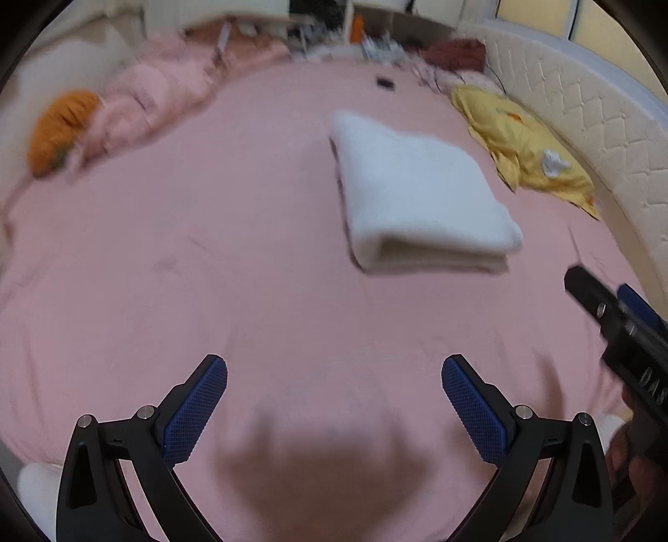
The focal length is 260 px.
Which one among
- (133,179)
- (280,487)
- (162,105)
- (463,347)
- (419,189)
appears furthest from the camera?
(162,105)

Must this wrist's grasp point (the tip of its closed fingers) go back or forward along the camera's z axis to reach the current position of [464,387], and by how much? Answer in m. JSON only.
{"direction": "back", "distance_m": 0.046}

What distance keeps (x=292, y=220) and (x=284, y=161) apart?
0.142 m

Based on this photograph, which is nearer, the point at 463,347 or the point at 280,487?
the point at 280,487

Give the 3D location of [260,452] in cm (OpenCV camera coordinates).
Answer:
(-6.1, 14.3, 17.6)

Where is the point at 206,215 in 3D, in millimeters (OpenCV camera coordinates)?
(-169, -89, 303)

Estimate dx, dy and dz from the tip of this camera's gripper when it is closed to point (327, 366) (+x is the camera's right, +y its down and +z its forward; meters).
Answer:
(-0.005, 0.040, 0.090)

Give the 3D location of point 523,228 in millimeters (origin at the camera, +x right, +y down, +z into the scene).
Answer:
(348, -100, 370)

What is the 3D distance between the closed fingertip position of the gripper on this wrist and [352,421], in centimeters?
10.7

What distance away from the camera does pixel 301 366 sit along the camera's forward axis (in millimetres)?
220

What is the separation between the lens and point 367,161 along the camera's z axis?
30.1cm

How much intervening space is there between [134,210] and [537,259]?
66.9 cm

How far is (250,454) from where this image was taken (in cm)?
17.4

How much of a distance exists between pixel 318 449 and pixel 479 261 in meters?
0.289

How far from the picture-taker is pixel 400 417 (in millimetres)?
199

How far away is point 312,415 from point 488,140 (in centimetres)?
74.6

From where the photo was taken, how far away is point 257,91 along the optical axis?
60.3 centimetres

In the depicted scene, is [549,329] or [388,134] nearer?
[549,329]

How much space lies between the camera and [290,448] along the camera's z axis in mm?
180

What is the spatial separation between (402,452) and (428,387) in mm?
67

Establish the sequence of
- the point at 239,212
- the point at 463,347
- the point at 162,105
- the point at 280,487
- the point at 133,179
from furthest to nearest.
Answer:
the point at 162,105
the point at 133,179
the point at 239,212
the point at 463,347
the point at 280,487

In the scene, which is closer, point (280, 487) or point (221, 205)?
point (280, 487)

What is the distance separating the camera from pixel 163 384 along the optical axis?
0.193 meters

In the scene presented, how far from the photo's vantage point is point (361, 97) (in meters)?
0.612

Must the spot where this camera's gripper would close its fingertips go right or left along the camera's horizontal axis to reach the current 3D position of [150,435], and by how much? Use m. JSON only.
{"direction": "left", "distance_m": 0.054}

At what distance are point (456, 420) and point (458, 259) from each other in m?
0.193

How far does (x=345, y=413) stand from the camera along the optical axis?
0.199 metres
